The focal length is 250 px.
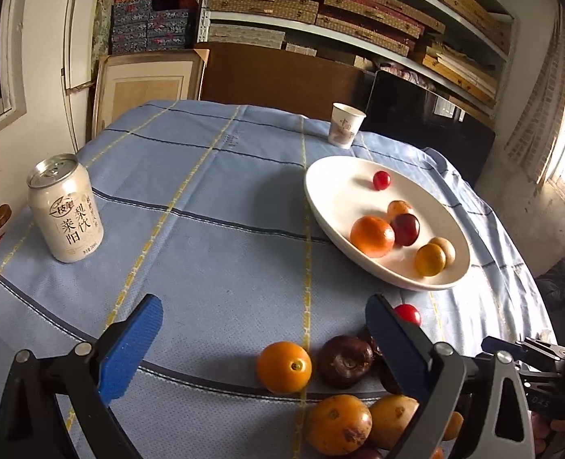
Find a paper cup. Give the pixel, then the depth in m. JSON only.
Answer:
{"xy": [344, 125], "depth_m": 0.470}

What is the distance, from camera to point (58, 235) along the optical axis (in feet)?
0.486

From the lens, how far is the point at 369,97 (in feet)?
3.586

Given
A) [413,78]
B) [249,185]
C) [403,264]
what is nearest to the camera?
[403,264]

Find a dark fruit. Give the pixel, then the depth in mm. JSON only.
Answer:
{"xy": [344, 361], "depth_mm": 160}

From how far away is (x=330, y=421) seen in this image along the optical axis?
117mm

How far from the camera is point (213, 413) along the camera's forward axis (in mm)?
130

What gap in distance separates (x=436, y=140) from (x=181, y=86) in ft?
4.710

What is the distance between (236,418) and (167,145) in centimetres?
38.7

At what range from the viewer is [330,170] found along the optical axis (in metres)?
0.354

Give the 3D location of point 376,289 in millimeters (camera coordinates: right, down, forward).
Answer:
(98, 62, 242)

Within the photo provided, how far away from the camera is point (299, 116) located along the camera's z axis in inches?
23.05

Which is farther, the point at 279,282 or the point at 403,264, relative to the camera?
the point at 403,264

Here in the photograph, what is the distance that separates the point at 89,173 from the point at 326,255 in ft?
1.078

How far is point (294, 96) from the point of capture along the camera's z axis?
116.2cm

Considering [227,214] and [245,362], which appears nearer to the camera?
[245,362]

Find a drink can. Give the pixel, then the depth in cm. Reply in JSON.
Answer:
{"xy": [65, 212], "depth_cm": 14.3}

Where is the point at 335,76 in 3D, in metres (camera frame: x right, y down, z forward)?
(0.287, -0.787, 1.097)

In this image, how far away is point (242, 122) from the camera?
49.2 centimetres

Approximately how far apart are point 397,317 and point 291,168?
32.5cm
